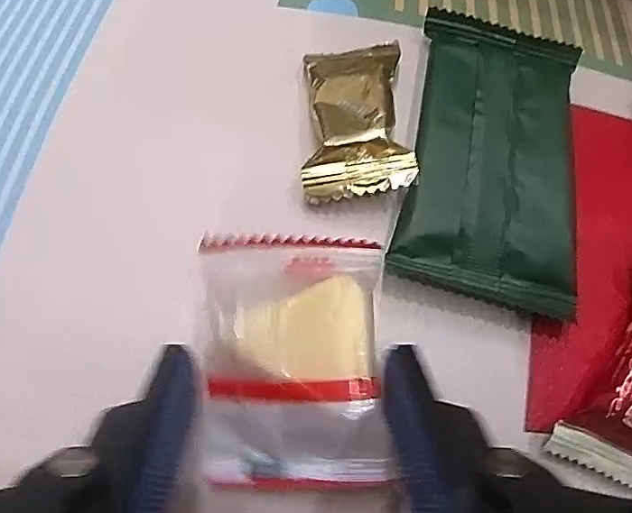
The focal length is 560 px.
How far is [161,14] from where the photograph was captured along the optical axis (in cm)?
16.7

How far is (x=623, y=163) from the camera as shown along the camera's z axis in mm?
155

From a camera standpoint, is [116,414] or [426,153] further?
[426,153]

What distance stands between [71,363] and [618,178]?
0.536ft

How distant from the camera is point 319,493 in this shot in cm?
11.8

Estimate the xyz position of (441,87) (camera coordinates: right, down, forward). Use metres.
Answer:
(0.036, -0.047, 0.150)

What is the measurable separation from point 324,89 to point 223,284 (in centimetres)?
6.0

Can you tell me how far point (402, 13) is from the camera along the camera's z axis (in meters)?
0.172

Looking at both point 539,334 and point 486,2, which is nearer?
point 539,334

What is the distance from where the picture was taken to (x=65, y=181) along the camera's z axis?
143mm

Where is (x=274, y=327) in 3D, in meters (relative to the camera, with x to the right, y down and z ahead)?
(-0.009, 0.016, 0.123)

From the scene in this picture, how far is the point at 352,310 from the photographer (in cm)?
12.7

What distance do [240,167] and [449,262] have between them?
6.0 cm

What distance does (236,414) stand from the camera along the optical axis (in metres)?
0.119

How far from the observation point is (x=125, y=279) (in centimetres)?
13.4

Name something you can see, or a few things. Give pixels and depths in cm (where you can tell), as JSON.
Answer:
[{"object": "clear packet", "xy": [289, 326]}, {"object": "gold packet", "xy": [352, 123], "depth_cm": 14.0}]

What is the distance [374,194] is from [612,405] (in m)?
0.082

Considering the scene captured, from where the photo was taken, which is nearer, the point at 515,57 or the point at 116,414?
the point at 116,414
